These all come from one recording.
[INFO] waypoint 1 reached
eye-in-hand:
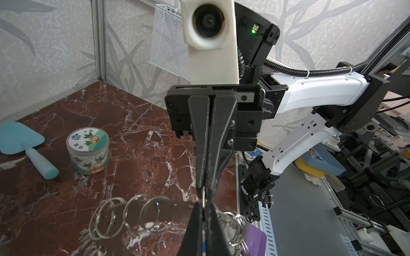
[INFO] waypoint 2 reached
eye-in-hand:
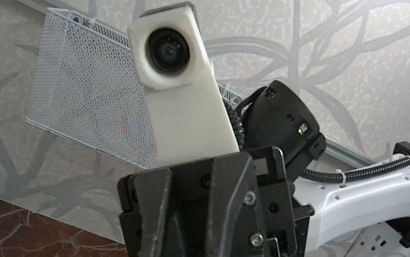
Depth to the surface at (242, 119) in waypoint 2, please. Approx. 27 cm.
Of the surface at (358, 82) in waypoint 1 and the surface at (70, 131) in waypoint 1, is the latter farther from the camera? Yes.
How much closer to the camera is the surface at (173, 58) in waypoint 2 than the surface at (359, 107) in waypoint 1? 12 cm.
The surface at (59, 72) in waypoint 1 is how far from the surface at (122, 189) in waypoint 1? Approx. 48 cm.
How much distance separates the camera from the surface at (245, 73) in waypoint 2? Approx. 65 cm.
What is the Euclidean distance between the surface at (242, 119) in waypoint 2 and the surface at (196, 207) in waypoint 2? Approx. 11 cm.
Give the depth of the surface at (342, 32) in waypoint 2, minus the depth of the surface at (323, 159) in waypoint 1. -12 cm.
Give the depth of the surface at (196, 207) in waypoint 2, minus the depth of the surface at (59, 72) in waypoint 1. -35 cm.
